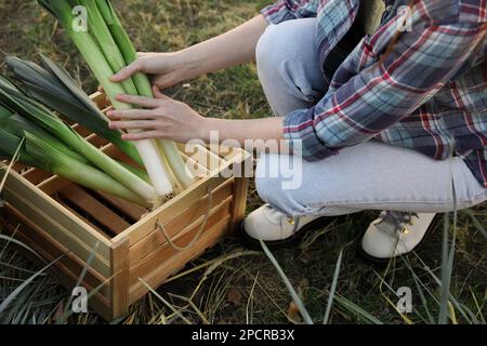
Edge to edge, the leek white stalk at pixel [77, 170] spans 4 centimeters.
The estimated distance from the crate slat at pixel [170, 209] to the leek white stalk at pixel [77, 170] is 19 centimeters.
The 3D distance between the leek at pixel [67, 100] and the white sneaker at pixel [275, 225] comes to 48 centimeters.
